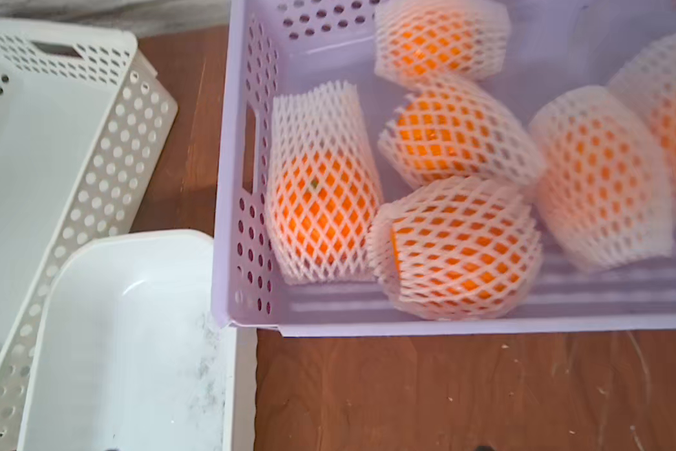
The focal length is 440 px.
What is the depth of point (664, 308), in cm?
25.4
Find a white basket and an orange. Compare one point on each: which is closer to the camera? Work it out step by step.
White basket: at (24, 154), depth ≈ 49.3 cm
Orange: at (326, 189), depth ≈ 28.8 cm
Comparison: 28.8 < 49.3
Answer: orange
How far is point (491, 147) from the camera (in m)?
0.27
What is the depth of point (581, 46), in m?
0.31
